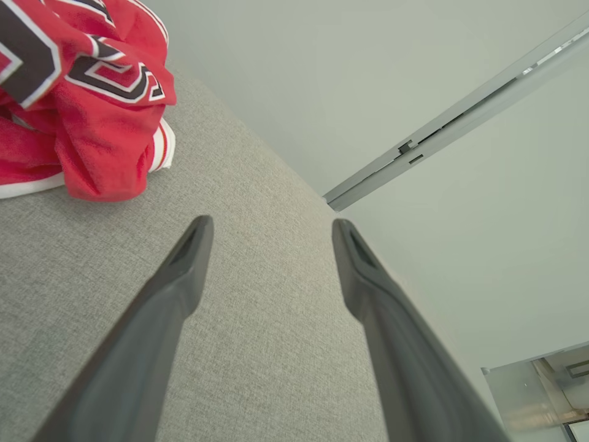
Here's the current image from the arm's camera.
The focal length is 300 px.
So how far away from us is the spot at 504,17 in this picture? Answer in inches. 21.8 in
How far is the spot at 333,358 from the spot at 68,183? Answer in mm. 243 mm
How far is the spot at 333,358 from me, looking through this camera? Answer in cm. 27.1 cm
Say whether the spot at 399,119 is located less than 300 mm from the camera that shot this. no
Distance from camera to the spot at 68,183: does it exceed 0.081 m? yes
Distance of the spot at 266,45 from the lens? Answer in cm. 59.0 cm
